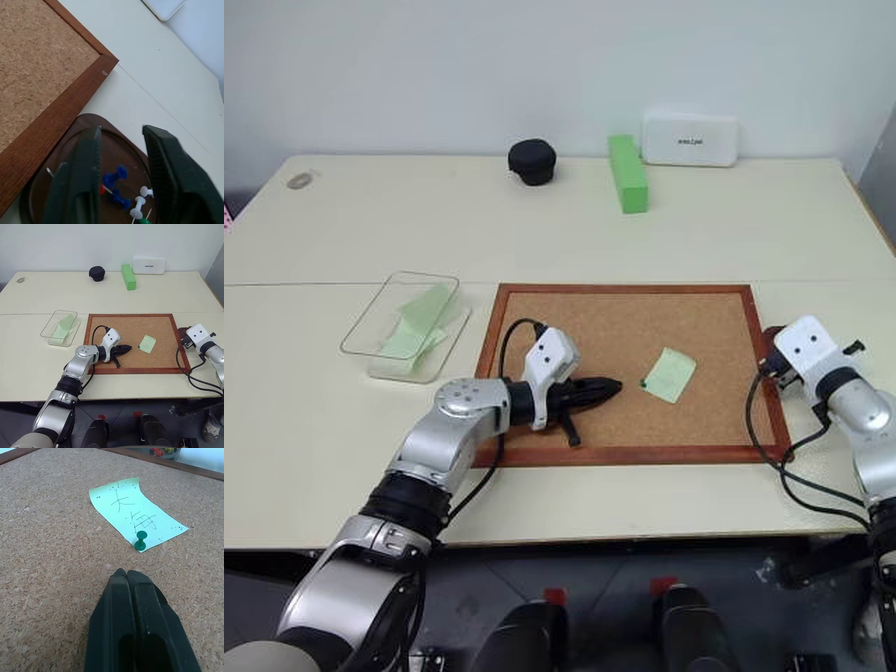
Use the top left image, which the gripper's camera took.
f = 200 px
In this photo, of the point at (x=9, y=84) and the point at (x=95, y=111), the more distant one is the point at (x=95, y=111).
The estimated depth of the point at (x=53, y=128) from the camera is 11.5cm.
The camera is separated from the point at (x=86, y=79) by 16.3cm.
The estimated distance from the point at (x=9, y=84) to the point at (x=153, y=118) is 16.2cm.
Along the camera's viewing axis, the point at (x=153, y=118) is 23.0cm out.
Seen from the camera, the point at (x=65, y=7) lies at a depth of 21.9cm.
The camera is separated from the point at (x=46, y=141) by 10.7cm.
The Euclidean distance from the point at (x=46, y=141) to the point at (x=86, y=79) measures 7.2cm.
